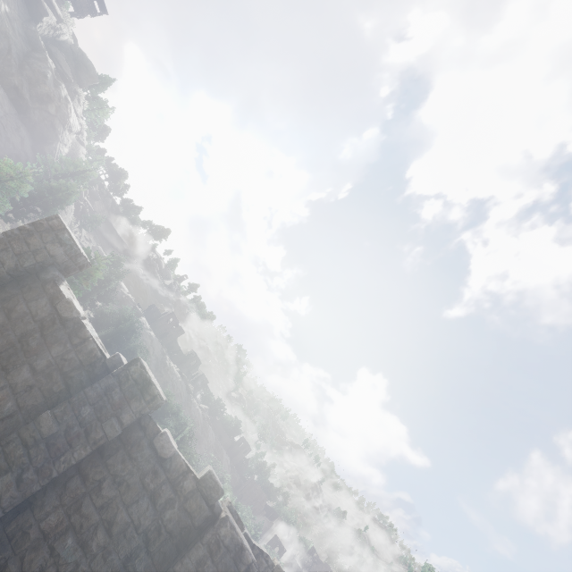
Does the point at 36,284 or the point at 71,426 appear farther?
the point at 36,284

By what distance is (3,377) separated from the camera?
6770 millimetres

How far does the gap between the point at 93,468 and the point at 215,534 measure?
10.3 ft

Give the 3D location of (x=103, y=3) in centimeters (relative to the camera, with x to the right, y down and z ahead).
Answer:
(-4222, -6534, 6606)

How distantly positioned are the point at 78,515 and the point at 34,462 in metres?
1.48

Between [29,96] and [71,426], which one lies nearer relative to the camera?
[71,426]

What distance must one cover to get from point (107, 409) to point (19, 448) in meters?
1.68

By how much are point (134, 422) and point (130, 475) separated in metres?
1.14

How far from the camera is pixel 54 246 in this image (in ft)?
26.1

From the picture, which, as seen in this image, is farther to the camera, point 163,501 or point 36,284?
point 36,284

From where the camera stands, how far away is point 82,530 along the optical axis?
6.09m

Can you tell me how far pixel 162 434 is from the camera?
7.08 m

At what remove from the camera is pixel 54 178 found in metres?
42.7

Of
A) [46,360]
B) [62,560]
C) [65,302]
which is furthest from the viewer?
[65,302]

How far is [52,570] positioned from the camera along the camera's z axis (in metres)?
5.74

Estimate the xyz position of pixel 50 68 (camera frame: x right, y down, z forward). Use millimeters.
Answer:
(-38007, -35122, 46156)

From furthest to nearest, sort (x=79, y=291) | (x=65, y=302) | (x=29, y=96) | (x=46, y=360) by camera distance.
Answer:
1. (x=29, y=96)
2. (x=79, y=291)
3. (x=65, y=302)
4. (x=46, y=360)

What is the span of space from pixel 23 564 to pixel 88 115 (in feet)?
326

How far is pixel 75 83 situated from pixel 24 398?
7980cm

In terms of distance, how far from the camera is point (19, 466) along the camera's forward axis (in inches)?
234

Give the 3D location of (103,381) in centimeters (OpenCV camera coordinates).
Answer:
(-443, 230, 693)

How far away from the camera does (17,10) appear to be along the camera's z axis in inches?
1726

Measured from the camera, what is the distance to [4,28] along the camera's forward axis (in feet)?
134
